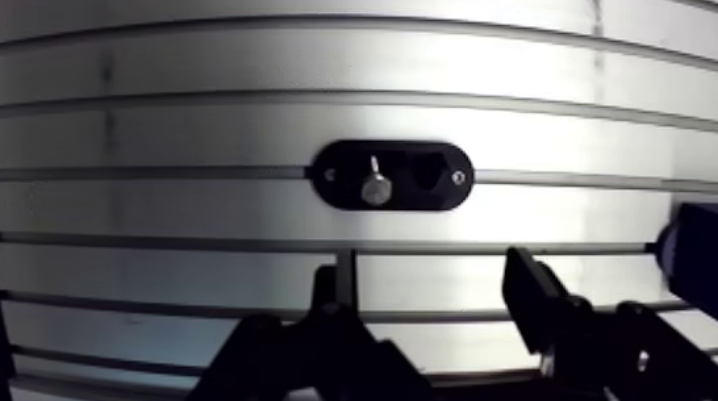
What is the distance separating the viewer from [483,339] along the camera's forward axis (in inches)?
13.84

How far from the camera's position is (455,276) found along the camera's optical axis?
1.125 feet

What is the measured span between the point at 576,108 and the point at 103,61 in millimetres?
335

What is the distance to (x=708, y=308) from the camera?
0.298 m

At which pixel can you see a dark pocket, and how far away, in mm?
(428, 170), 318 mm

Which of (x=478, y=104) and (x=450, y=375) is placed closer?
(x=478, y=104)

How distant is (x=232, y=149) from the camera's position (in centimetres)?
32.5

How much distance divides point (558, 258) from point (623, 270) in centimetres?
6.2

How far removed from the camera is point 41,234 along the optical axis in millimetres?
333

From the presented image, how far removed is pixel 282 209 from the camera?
0.332 metres

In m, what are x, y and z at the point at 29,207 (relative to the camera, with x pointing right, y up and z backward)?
(-0.250, -0.003, -0.325)

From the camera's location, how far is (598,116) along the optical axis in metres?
0.333

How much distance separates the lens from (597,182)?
341 millimetres

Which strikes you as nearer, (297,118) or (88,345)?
(297,118)

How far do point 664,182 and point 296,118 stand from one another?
0.284 metres

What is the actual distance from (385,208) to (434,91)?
0.083 meters

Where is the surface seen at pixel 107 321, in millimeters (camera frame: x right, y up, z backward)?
(-191, -91, -341)

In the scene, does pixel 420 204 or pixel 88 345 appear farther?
pixel 88 345
